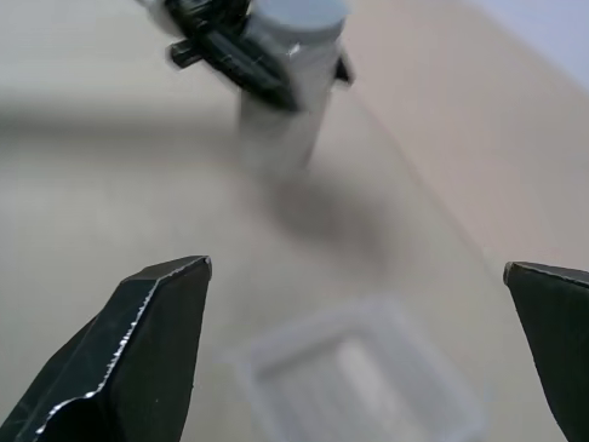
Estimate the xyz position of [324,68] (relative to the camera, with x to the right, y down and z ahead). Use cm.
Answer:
(1.7, -8.7, 27.3)

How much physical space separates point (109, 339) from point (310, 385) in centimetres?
22.2

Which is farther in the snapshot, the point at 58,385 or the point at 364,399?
the point at 364,399

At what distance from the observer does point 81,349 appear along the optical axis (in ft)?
0.212

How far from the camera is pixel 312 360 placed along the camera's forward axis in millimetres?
281

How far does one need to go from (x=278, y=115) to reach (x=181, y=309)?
0.219 meters

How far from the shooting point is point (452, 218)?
39.7cm

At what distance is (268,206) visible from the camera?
0.361 m

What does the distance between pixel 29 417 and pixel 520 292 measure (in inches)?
3.44

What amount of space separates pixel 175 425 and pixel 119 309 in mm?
23

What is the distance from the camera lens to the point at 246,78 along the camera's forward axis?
262mm

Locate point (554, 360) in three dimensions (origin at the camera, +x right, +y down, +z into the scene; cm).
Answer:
(4.6, 2.5, 8.2)

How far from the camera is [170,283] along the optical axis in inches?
3.11

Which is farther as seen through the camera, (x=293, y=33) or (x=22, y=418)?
(x=293, y=33)

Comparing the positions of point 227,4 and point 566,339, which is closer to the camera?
point 566,339

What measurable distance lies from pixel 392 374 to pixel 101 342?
0.804ft

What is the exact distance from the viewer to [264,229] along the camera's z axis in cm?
34.4

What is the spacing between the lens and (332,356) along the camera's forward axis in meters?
0.285

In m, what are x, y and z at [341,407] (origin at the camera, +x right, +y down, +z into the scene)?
(0.026, 0.104, 0.265)

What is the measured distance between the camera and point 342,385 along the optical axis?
27.4 centimetres
